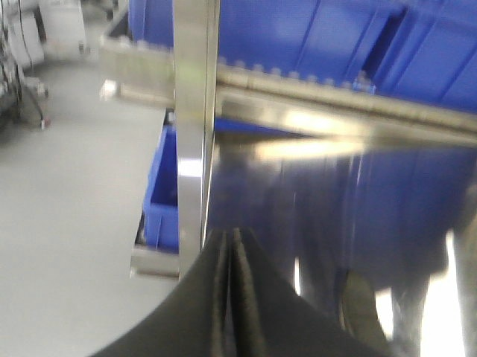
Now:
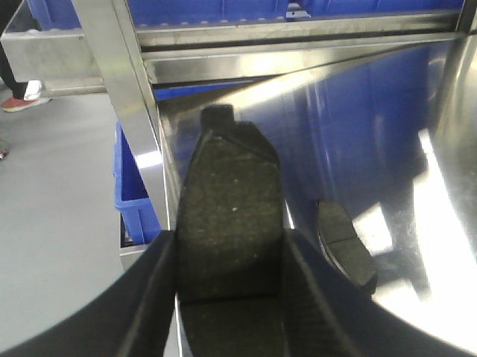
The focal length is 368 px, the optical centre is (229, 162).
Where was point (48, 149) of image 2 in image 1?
[88, 127]
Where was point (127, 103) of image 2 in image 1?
[189, 124]
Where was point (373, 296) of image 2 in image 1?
out of view
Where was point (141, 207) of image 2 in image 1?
[166, 213]
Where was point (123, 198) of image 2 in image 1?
[151, 200]
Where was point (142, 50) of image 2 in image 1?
[217, 82]
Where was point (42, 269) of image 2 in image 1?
[51, 239]
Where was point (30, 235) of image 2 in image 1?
[49, 203]
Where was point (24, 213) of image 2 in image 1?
[50, 181]
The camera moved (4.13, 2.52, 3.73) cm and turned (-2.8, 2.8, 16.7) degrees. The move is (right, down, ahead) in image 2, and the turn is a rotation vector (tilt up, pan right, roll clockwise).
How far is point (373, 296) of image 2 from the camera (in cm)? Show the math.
Same point in image 1: out of view, so can't triangulate
Depth ≈ 32.4 cm
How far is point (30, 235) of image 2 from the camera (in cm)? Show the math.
Same point in image 1: (49, 203)
Lens distortion: small
Without the rotation = (49, 203) rotated by (2.8, -2.8, -16.7) degrees = (45, 239)
Shift in x = 45 - 30 = 15 px
Pixels from centre = 45 - 229 = -184 px
Depth = (focal length × move right - pixels from centre × move ahead) / shift = (368 × 4.13 - (-184) × 3.73) / 15 = (1519.84 - (-686.32)) / 15 = 2206.16 / 15 = 147.1 cm
